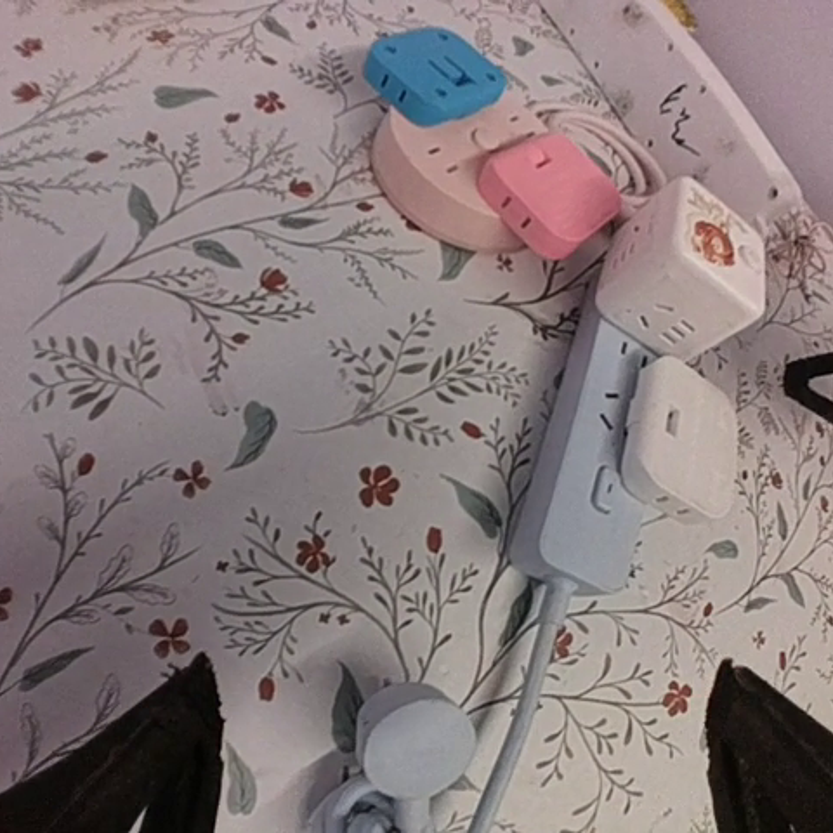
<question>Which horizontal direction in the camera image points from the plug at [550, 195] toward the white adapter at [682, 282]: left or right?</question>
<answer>right</answer>
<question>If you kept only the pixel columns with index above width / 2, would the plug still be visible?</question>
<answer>yes</answer>
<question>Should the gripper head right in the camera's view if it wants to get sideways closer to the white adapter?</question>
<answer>yes</answer>
